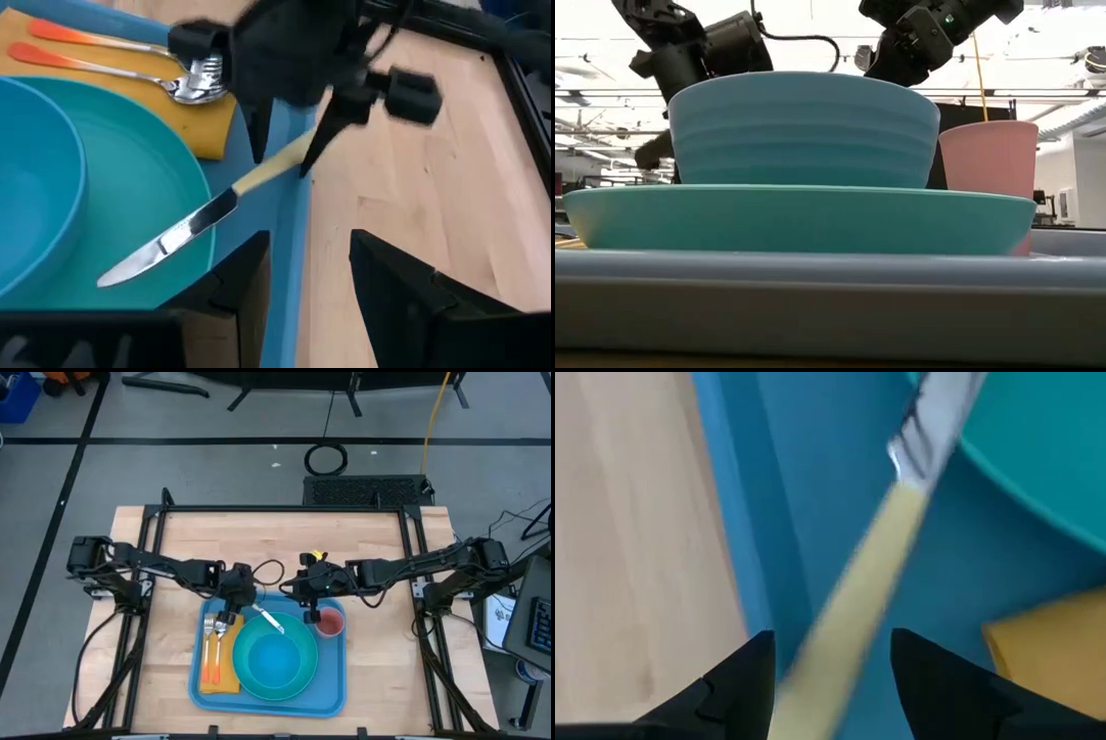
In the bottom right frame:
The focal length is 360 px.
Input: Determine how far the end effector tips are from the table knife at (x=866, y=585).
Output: around 0.8 in
